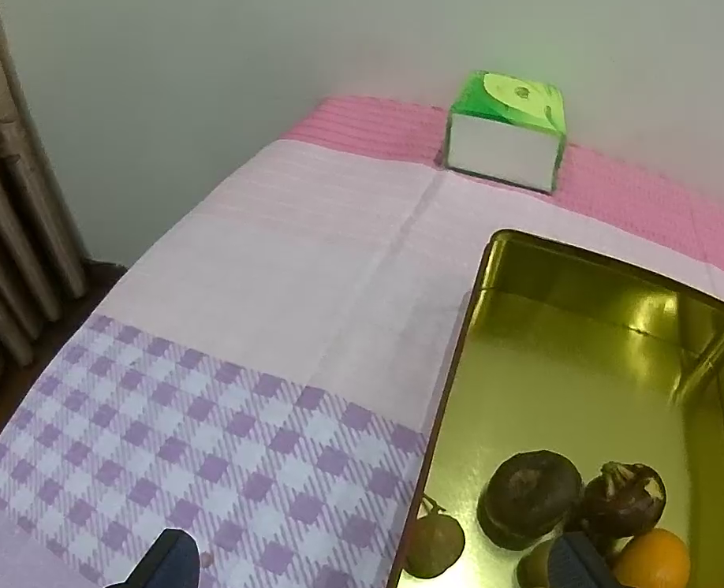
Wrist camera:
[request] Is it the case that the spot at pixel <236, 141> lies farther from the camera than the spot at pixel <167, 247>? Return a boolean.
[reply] true
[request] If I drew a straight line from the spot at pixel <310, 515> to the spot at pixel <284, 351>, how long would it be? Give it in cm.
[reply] 9.5
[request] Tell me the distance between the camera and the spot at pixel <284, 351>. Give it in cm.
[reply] 26.2
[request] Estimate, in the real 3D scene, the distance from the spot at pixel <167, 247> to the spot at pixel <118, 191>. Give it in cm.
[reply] 59.5
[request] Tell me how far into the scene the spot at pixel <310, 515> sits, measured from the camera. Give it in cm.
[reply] 19.5
